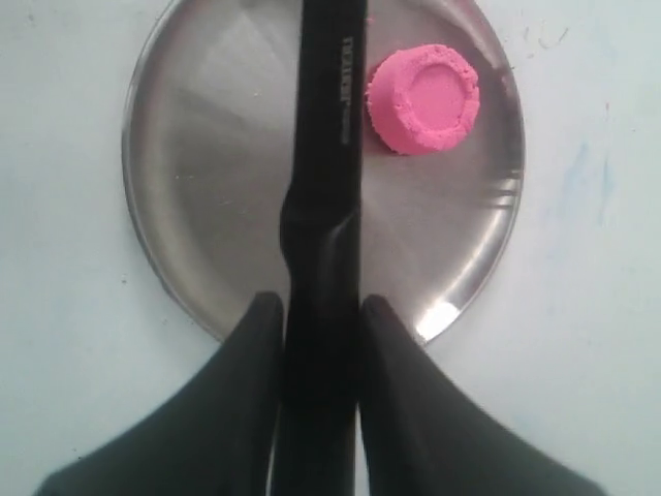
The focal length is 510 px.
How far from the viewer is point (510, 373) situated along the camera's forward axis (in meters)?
0.34

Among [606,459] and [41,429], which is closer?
[41,429]

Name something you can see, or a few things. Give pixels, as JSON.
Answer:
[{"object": "dough", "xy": [422, 97]}, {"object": "knife", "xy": [331, 113]}]

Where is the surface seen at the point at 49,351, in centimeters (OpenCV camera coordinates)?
(-13.9, 6.3, 25.6)

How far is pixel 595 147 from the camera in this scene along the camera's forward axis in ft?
1.24

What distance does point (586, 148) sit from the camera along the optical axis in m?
0.38

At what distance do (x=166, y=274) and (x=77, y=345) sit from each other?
0.06 metres

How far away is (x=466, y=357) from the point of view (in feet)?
1.08

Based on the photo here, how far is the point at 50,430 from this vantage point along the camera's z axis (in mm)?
255

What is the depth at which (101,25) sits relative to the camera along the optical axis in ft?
0.90

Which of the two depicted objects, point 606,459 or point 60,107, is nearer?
point 60,107

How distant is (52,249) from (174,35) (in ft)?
0.42

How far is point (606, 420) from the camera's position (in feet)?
1.24

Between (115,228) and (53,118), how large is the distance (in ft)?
0.21

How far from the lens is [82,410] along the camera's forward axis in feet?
0.86

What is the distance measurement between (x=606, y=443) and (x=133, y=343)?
341mm

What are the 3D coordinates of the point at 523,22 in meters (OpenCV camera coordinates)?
(0.134, -0.139, 0.353)
